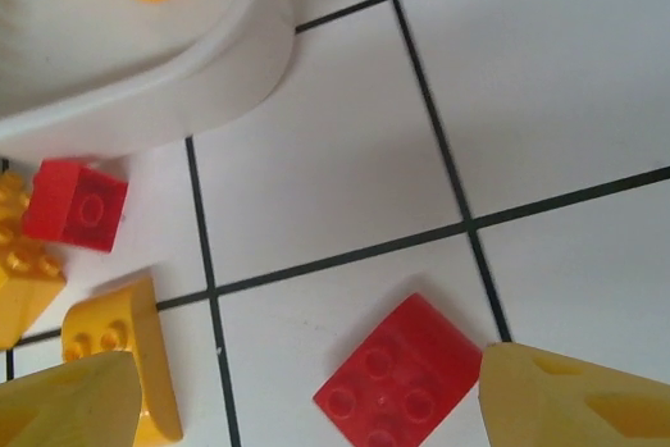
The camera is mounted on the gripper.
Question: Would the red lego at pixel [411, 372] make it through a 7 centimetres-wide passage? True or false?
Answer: True.

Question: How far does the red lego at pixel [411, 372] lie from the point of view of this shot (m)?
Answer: 0.153 metres.

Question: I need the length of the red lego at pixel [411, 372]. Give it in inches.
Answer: 1.9 inches.

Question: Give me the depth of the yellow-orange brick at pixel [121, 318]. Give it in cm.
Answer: 18.5 centimetres.

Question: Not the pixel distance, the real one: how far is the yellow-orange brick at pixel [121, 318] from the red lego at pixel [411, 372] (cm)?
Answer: 10.5 centimetres.

